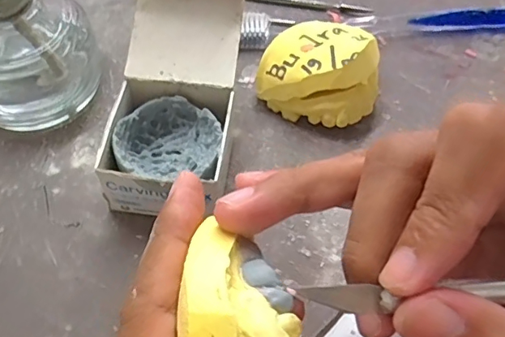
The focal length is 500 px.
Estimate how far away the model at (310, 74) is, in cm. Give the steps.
Endpoints: (255, 74), (378, 74)
Actual span ≈ 6.5 cm
Span in the image = 378 − 255 = 123 px
Distance from the camera = focal length × actual span / span in the image = 500 × 6.5 / 123 = 26.4 cm
